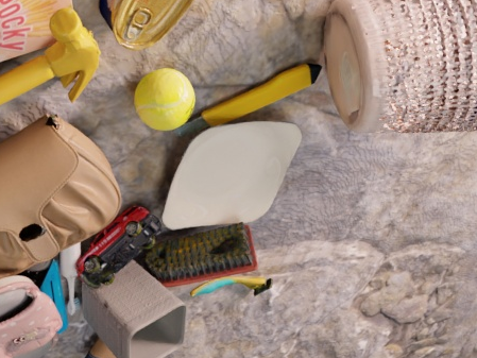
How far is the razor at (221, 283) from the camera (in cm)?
136.6
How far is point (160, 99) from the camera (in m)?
1.014
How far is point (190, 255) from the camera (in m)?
1.222
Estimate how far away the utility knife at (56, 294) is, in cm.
123.8
